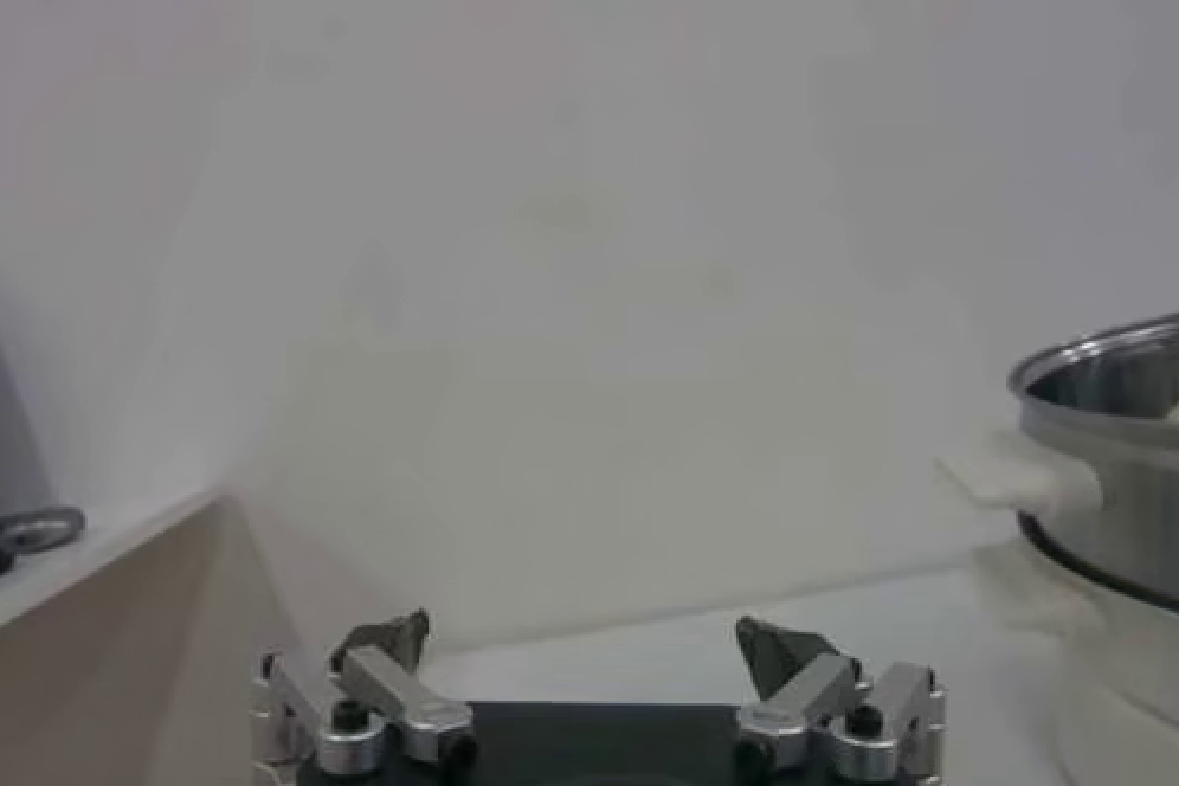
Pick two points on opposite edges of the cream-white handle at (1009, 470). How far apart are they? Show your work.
Real span: about 6.9 cm
Edge pixels: (938, 458), (1099, 487)
Span in pixels = sqrt((1099 - 938)^2 + (487 - 458)^2) = 164 px
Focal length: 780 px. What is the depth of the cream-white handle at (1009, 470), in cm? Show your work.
Depth = focal length * real span / span in pixels = 780 * 6.9 / 164 = 32.8 cm
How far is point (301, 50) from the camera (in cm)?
65.7
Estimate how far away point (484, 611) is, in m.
0.741
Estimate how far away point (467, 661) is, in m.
0.708
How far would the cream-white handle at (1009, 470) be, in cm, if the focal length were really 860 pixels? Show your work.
Depth = focal length * real span / span in pixels = 860 * 6.9 / 164 = 36.2 cm
